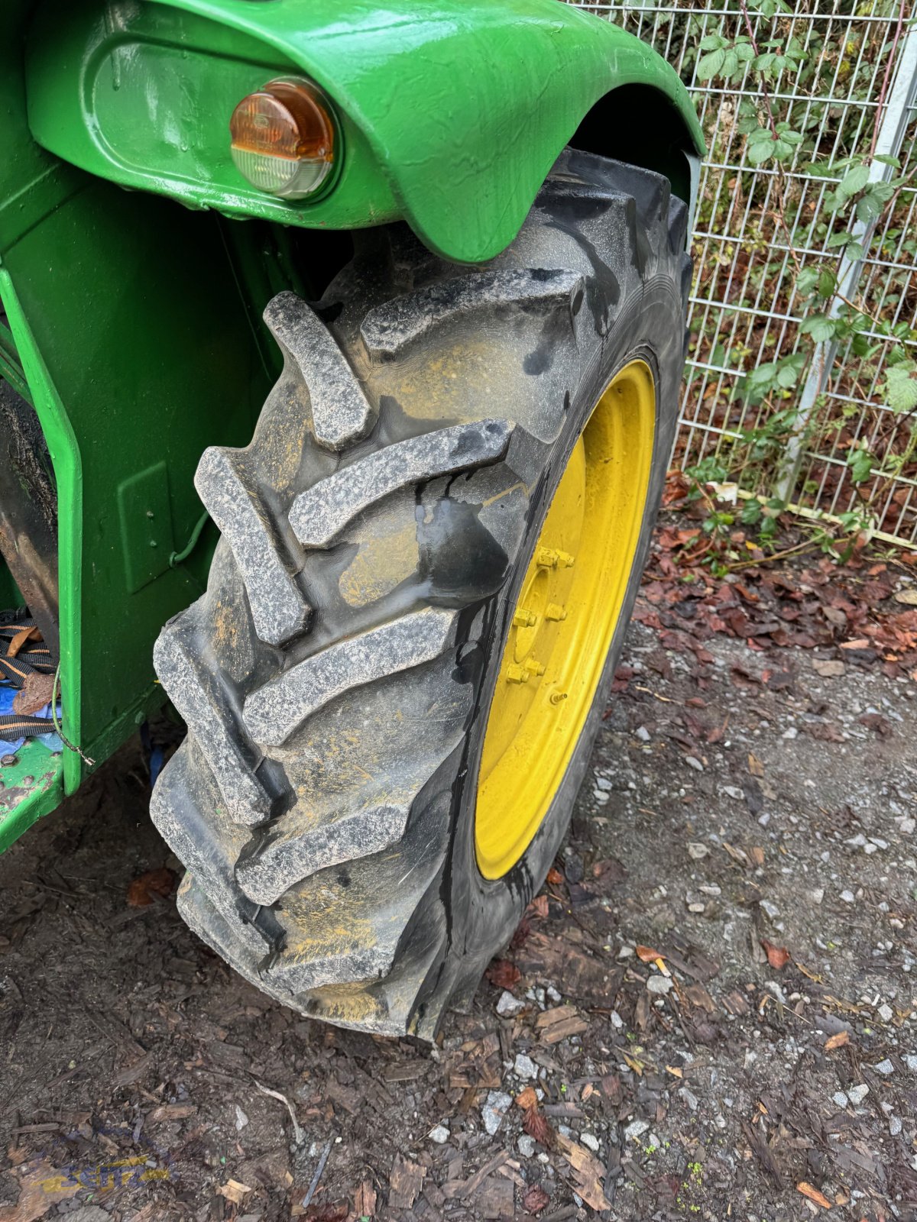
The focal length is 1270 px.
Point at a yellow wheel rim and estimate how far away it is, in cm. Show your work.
Position in the image: (566, 621)
Edges: (489, 877), (639, 360)
Size in pixels = sqrt((639 - 489)^2 + (877 - 360)^2) = 538 px
Actual size ≈ 75.1 cm
Depth = focal length * actual size / size in pixels = 1270 * 75.1 / 538 = 177.3 cm
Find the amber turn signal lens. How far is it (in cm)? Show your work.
Position in the image: (284, 138)
Edges: (278, 79), (290, 198)
Size in pixels = sqrt((290 - 278)^2 + (198 - 79)^2) = 120 px
Actual size ≈ 9.1 cm
Depth = focal length * actual size / size in pixels = 1270 * 9.1 / 120 = 96.3 cm
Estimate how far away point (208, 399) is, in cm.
138.1
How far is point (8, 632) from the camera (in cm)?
151.5
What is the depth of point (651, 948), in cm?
175.3
